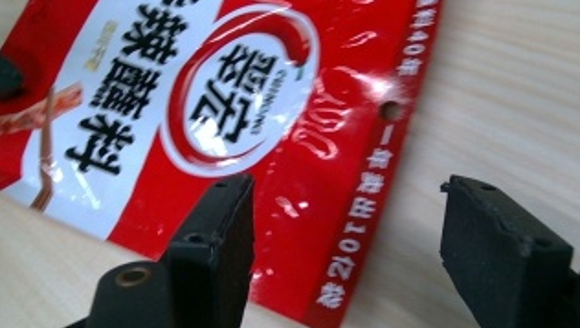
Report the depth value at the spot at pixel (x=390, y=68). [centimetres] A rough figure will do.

about 15 cm

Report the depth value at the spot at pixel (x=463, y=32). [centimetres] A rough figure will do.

about 16 cm

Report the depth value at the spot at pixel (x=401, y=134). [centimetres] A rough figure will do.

about 14 cm

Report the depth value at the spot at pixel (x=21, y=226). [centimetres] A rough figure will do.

about 19 cm

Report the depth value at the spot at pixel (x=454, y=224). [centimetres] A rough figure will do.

about 9 cm

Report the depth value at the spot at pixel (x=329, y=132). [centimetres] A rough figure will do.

about 15 cm

